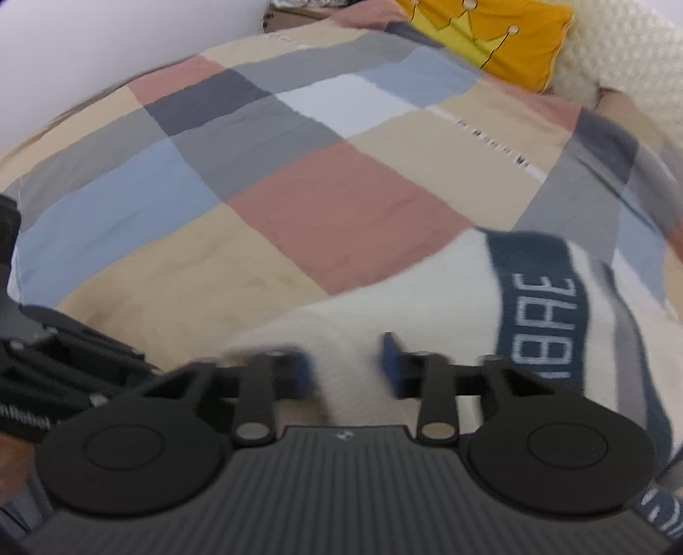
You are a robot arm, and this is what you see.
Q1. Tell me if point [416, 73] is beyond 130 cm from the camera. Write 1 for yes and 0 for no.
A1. 0

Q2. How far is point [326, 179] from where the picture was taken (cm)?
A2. 37.1 cm.

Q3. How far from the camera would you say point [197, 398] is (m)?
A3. Close to 0.065 m.

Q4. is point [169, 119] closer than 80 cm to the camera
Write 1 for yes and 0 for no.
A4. 1

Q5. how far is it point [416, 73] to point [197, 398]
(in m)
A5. Roughly 0.706 m.

